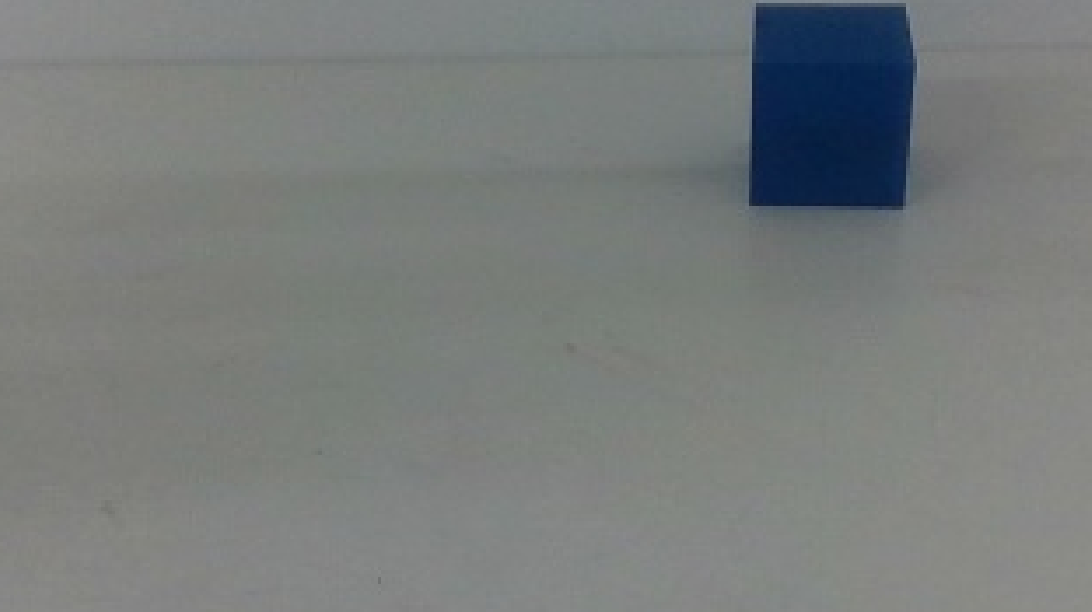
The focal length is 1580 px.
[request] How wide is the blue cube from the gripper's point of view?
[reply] 49 millimetres.
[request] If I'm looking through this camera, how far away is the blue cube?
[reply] 496 millimetres.
